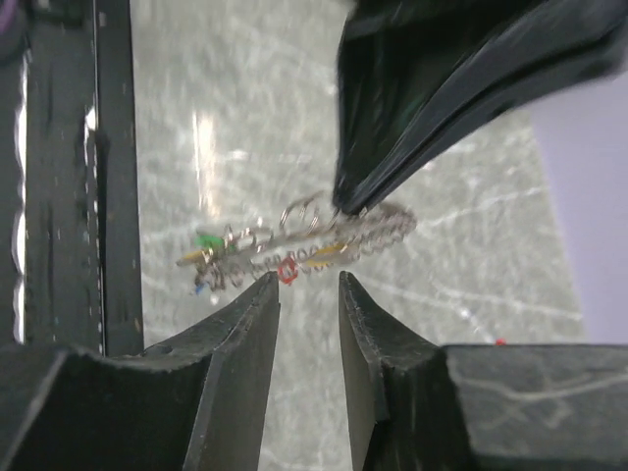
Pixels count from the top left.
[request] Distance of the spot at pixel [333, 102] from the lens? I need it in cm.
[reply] Depth: 55.5 cm.
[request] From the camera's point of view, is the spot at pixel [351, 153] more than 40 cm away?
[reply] No
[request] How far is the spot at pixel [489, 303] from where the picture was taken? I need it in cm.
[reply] 58.8 cm.
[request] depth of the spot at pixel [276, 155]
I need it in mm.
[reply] 497 mm from the camera.
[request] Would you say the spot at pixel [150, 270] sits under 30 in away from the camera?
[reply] Yes
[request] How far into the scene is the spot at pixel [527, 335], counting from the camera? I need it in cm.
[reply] Maybe 60.4 cm.
